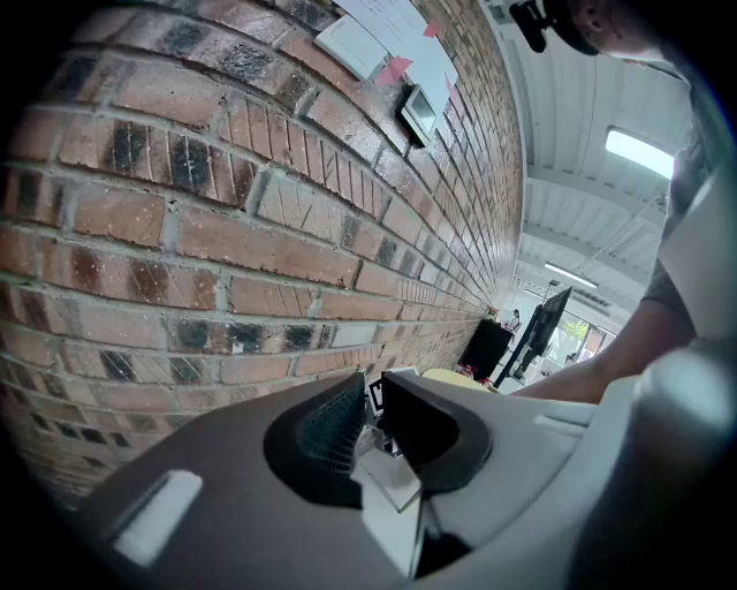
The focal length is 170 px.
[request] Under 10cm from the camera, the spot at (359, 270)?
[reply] no
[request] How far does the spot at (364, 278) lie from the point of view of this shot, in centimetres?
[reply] 30.2
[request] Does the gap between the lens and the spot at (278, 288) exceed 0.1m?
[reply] yes
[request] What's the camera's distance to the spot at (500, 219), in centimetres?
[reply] 85.1
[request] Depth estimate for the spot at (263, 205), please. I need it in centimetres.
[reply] 15.7
